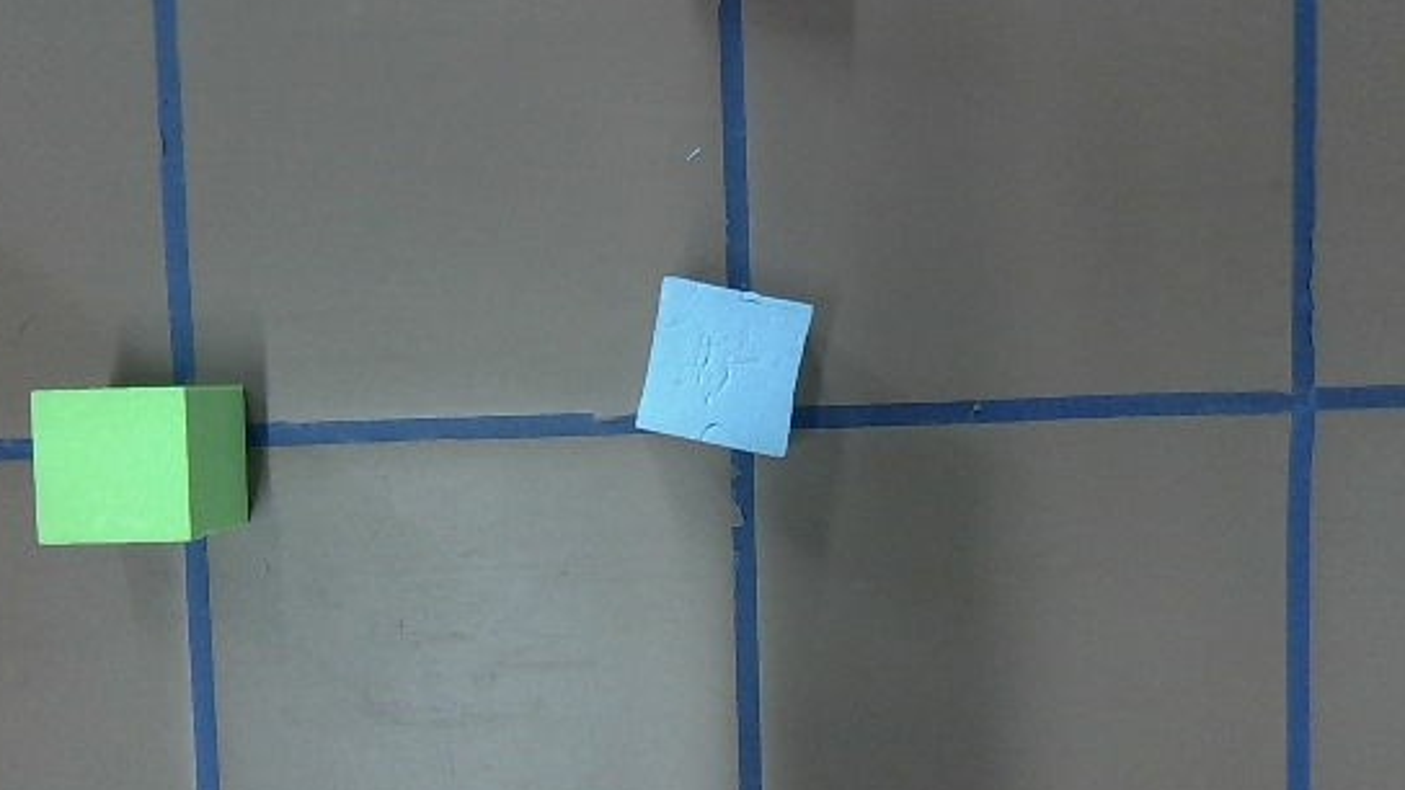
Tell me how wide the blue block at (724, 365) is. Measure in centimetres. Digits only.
5.7
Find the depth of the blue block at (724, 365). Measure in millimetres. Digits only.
461
